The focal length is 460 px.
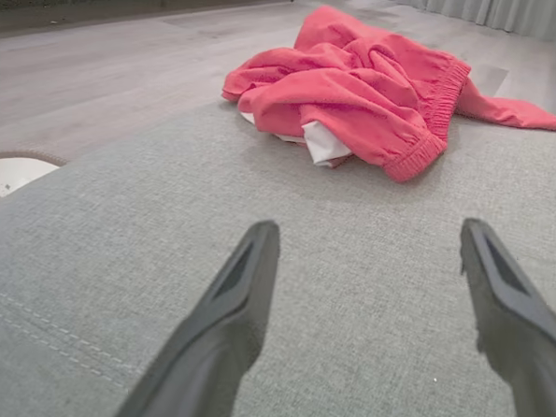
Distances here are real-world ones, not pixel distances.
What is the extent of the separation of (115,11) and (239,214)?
7.356 ft

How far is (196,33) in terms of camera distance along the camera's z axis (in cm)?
205.5

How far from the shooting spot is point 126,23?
81.27 inches

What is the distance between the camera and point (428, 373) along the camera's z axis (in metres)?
0.196

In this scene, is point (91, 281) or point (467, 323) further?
point (91, 281)

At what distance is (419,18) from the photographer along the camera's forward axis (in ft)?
10.358

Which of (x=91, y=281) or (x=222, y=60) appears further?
(x=222, y=60)

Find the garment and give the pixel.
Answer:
[367, 93]

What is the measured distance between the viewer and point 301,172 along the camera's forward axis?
1.040ft

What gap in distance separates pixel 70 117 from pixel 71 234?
1078 millimetres

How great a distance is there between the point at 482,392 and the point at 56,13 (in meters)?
2.317

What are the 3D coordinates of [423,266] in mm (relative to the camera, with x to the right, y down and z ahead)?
(79, 32, 240)

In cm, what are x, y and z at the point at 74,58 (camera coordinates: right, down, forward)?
(-65.5, -49.2, 161.9)

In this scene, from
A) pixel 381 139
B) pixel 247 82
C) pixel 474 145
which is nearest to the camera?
pixel 381 139

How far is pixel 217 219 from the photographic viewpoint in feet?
0.912

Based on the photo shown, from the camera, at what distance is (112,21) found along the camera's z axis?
205.9cm

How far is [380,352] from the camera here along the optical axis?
206 mm

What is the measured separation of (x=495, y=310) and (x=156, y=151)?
11.99 inches
